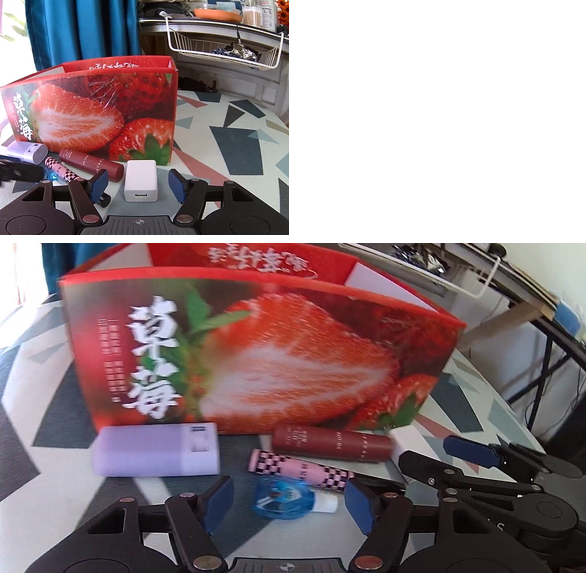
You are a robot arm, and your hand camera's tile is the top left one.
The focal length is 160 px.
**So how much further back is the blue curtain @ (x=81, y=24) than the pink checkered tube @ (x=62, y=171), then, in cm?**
28.0

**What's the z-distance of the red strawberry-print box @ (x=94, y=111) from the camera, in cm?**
18.8

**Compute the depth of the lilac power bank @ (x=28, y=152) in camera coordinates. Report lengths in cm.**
20.0

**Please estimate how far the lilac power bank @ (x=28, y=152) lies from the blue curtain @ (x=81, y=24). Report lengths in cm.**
46.3

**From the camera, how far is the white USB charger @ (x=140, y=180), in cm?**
16.1

